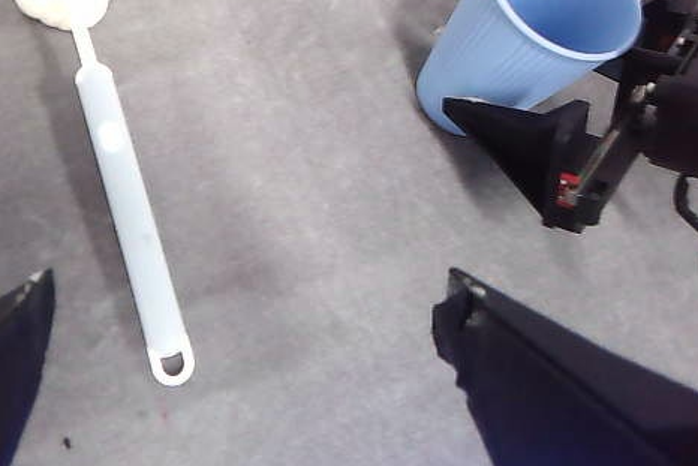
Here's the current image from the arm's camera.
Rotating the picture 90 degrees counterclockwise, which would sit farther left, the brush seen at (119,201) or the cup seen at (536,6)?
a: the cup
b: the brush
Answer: a
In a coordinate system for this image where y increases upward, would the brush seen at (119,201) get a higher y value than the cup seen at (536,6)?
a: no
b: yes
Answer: a
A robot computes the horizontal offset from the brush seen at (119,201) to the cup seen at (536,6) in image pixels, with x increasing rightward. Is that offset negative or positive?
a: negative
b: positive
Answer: b
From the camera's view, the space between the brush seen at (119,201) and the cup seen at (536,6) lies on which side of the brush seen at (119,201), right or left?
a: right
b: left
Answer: a
